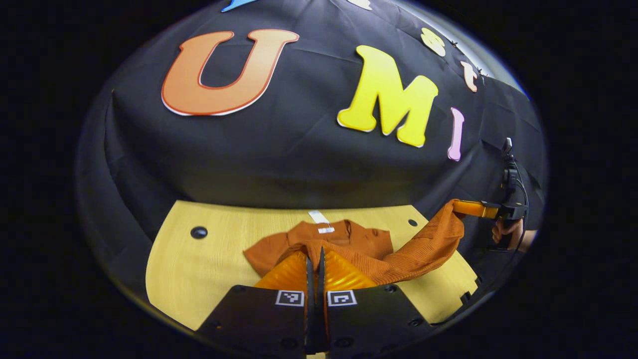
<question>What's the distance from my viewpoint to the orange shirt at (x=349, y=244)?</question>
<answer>~46.5 cm</answer>
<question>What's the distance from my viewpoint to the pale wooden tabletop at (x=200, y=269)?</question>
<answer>~25.4 cm</answer>
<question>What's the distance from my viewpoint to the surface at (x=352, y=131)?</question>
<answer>~43.6 cm</answer>
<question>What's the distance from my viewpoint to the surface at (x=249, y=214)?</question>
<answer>~50.2 cm</answer>
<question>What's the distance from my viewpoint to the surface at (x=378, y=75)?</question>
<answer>~34.3 cm</answer>
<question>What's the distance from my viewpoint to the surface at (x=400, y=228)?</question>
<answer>~61.3 cm</answer>
